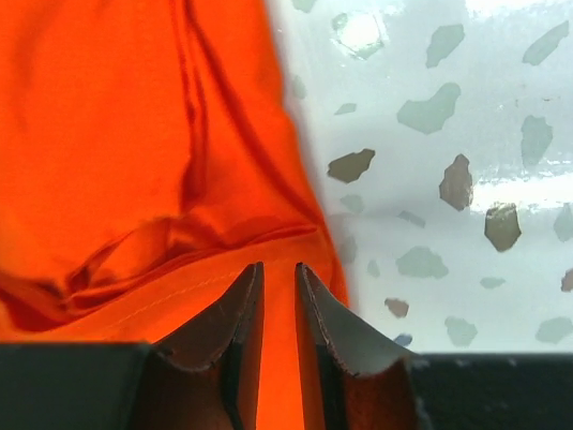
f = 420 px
dist the cloth at pixel (x=91, y=119) to the spot at (x=543, y=4) - 17 centimetres
camera-to-cloth at pixel (x=91, y=119) distance - 17 centimetres
depth to the spot at (x=101, y=24) - 16 centimetres
farther from lens, the spot at (x=205, y=98) or the spot at (x=385, y=360) - the spot at (x=205, y=98)
closest between the spot at (x=228, y=383) and the spot at (x=322, y=58) - the spot at (x=228, y=383)
depth at the spot at (x=147, y=25) - 15 centimetres
depth reading for the spot at (x=543, y=4) - 13 centimetres
spatial distance the spot at (x=205, y=98) to the spot at (x=228, y=383) - 12 centimetres
